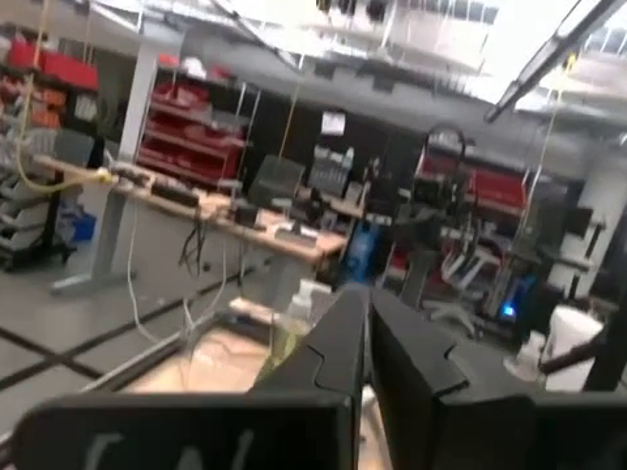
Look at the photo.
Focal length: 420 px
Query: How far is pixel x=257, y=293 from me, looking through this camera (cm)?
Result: That's 353.5 centimeters.
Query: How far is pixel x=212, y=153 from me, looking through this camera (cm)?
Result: That's 503.7 centimeters.
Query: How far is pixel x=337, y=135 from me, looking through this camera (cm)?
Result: That's 482.2 centimeters.
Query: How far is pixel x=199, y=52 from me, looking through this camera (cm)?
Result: That's 509.7 centimeters.
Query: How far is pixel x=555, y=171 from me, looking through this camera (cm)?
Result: That's 433.6 centimeters.
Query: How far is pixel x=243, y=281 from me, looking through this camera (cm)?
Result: That's 370.2 centimeters.
